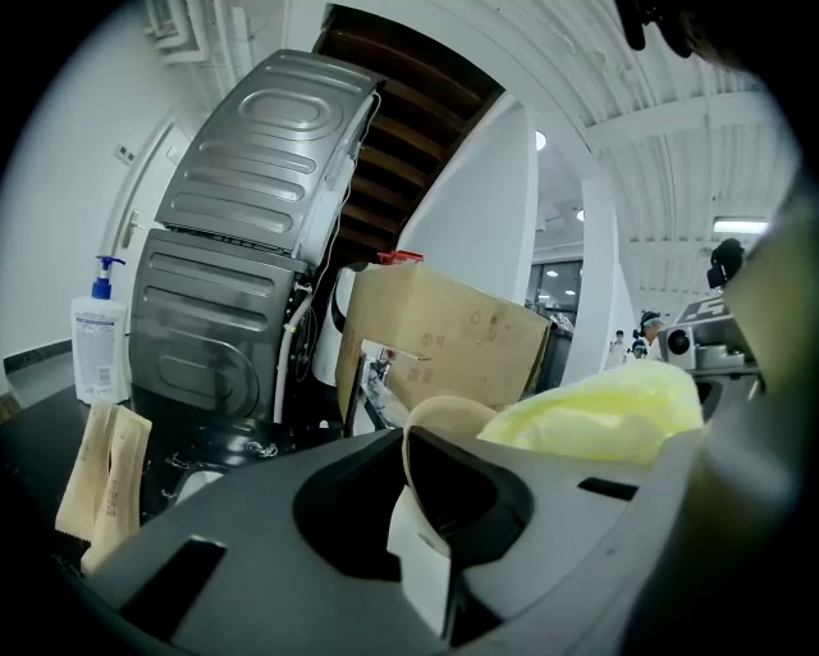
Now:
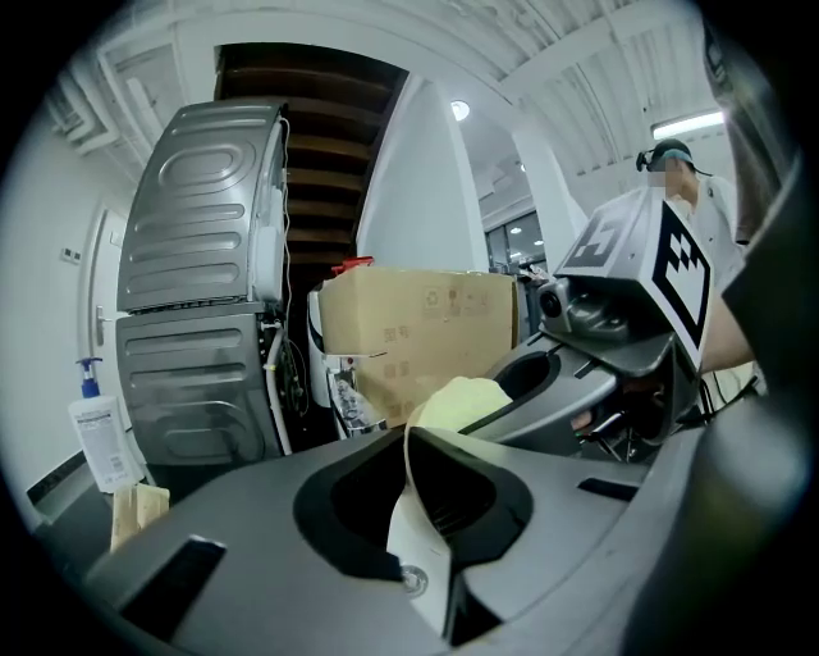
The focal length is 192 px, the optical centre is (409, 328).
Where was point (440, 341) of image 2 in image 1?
[468, 360]
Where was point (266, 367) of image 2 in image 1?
[287, 327]
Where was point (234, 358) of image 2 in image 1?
[255, 306]
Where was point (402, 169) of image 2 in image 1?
[469, 181]
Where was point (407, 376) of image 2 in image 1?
[428, 383]
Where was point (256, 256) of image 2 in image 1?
[313, 217]
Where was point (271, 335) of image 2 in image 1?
[301, 297]
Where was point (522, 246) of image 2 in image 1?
[554, 291]
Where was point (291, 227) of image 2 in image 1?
[347, 200]
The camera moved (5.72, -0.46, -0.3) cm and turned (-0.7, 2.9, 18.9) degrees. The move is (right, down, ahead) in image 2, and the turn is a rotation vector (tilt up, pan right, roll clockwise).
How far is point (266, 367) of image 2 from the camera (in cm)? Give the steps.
Same point in image 1: (287, 327)
Lens distortion: too large to triangulate
Depth by eye ≈ 46.0 cm
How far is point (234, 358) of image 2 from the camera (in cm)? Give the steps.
Same point in image 1: (255, 306)
Lens distortion: too large to triangulate
Depth by eye ≈ 40.7 cm
